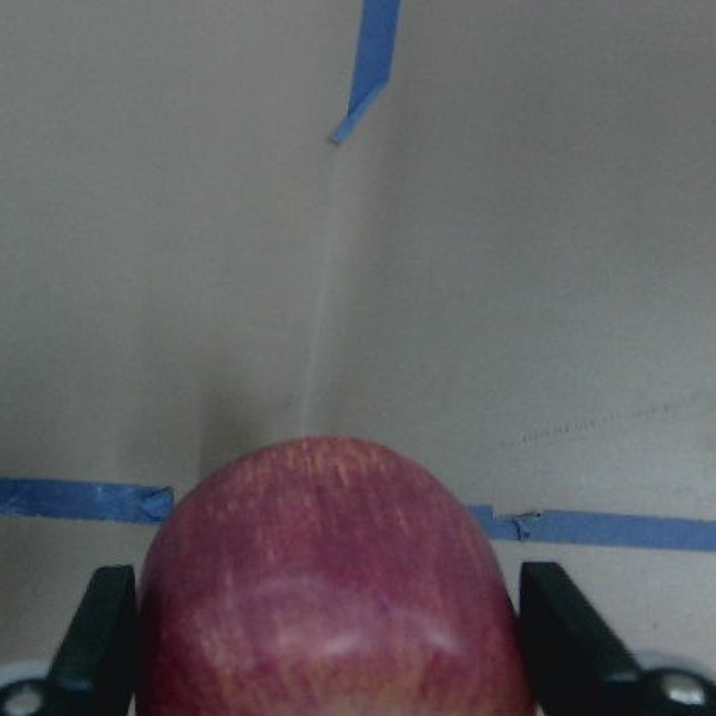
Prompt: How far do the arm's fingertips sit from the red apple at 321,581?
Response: Something like 0.013m.

